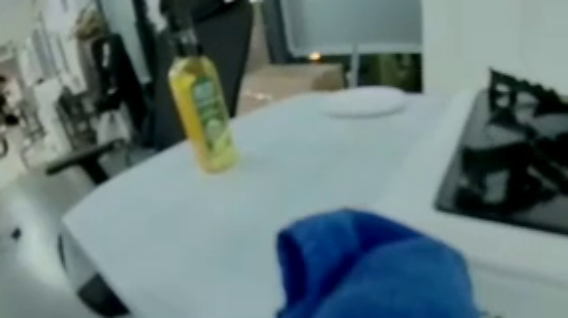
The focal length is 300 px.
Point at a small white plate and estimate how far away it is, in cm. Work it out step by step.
Pixel: (366, 102)
Edge pixels: (324, 101), (404, 101)
Size in pixels = 404 − 324 = 80 px
Physical size ≈ 15.8 cm
Depth = focal length × physical size ÷ size in pixels = 300 × 15.8 ÷ 80 = 59.2 cm
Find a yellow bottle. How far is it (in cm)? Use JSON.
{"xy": [193, 78], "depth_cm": 32.5}
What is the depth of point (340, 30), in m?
1.576
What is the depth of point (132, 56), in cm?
270.5
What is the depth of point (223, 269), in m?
0.222
